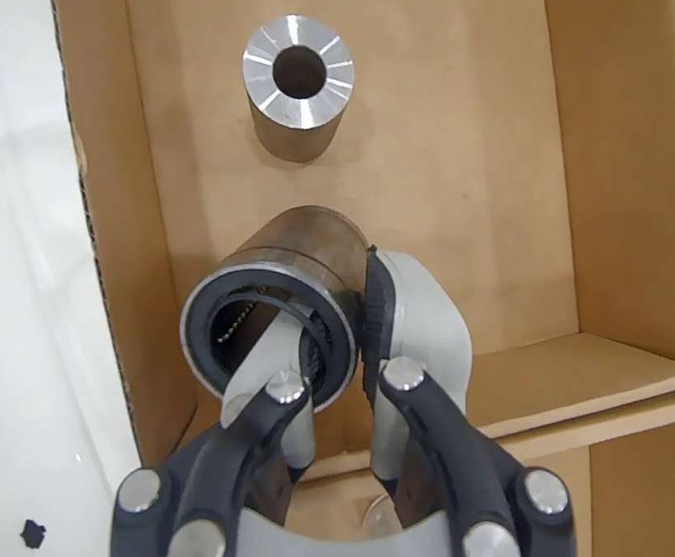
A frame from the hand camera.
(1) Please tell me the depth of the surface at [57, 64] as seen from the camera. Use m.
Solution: 0.173 m
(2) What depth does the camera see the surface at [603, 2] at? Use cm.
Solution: 15.5 cm
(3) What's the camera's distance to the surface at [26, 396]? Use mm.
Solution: 180 mm
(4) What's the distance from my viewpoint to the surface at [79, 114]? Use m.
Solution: 0.120 m
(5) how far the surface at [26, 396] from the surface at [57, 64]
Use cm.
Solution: 14.9 cm
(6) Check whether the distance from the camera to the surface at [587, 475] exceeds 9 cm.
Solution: yes
